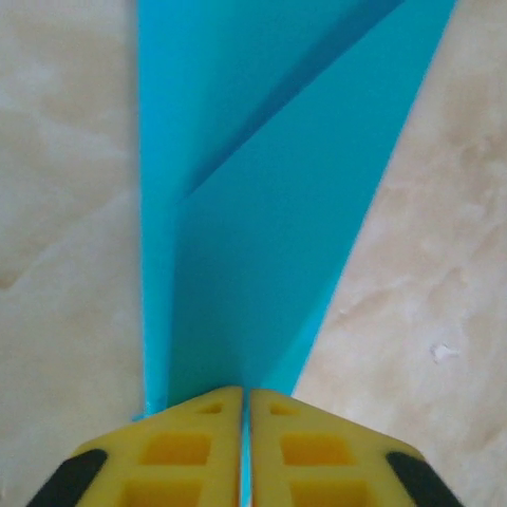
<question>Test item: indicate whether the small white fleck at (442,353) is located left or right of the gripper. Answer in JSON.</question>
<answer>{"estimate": "right"}</answer>
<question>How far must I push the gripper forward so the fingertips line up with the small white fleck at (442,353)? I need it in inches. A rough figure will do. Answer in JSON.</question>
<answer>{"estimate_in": 2}</answer>
